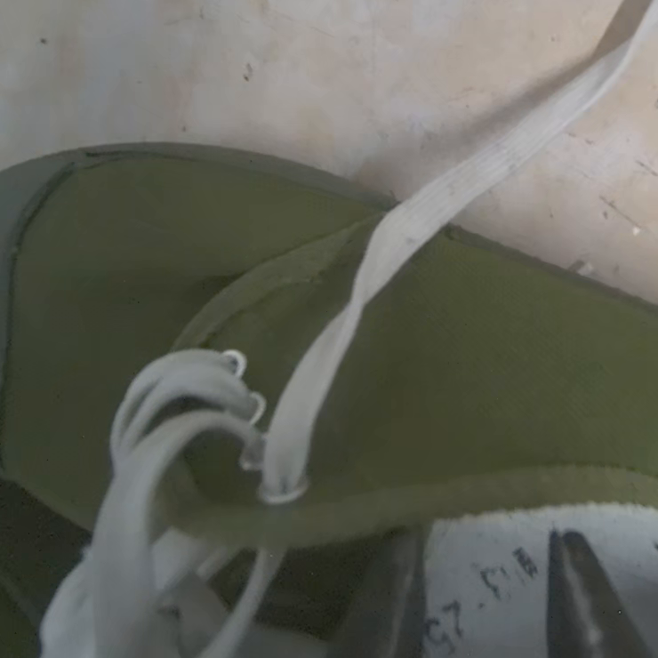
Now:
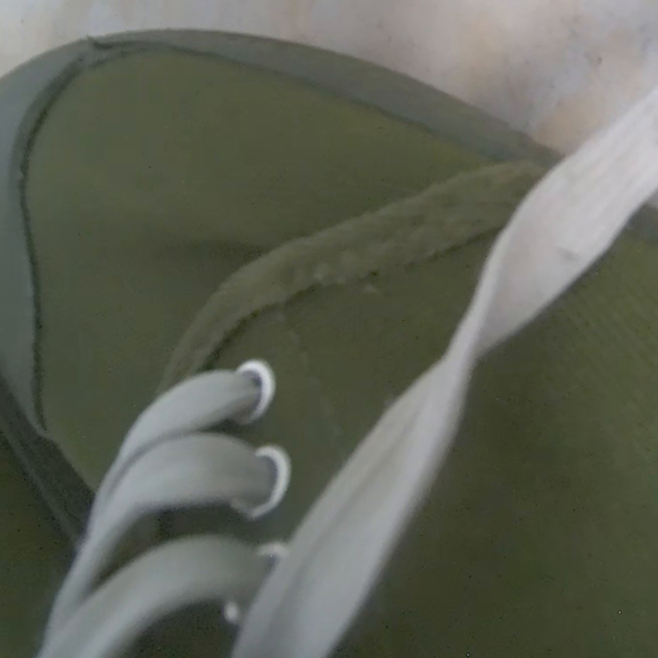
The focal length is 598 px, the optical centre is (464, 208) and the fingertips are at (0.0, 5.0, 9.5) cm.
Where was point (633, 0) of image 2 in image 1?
[403, 102]
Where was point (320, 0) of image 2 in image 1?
[196, 97]
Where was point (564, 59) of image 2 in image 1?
[366, 135]
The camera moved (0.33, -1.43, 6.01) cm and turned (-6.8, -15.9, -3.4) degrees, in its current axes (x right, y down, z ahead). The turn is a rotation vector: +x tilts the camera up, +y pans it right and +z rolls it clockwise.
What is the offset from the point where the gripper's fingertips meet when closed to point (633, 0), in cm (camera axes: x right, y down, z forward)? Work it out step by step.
Match in image 1: (403, 102)
Lens distortion: small
Without the rotation = (403, 102) rotated by (6.8, 15.9, 3.4) degrees = (580, 26)
Disparity in x = 580 − 633 = -53 px
Pixels from centre = 580 − 464 = 116 px
Depth = (focal length × move right − pixels from centre × move ahead) ÷ disparity = (598 × 0.33 − 116 × 6.01) ÷ (-53) = (197.34 − 697.16) ÷ (-53) = -499.82 ÷ (-53) = 9.4 cm
Right of the camera ≈ 2.7 cm
Down from the camera ≈ -3.1 cm
Offset = (right, down, depth) − fingertips = (2.7, -3.1, 9.4) − (0.0, 5.0, 9.5) = (2.7, -8.1, -0.1) cm
Between the fingers? no
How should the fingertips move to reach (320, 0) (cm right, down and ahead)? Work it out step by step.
Match in image 1: (196, 97)
Lens distortion: small
Without the rotation = (196, 97) rotated by (6.8, 15.9, 3.4) degrees = (381, 23)
Disparity in x = 381 − 320 = 61 px
Pixels from centre = 381 − 464 = -83 px
Depth = (focal length × move right − pixels from centre × move ahead) ÷ disparity = (598 × 0.33 − (-83) × 6.01) ÷ 61 = (197.34 − (-498.83)) ÷ 61 = 696.17 ÷ 61 = 11.4 cm
Right of the camera ≈ -2.8 cm
Down from the camera ≈ -3.7 cm
Offset = (right, down, depth) − fingertips = (-2.8, -3.7, 11.4) − (0.0, 5.0, 9.5) = (-2.8, -8.7, 1.9) cm
Between the fingers? no
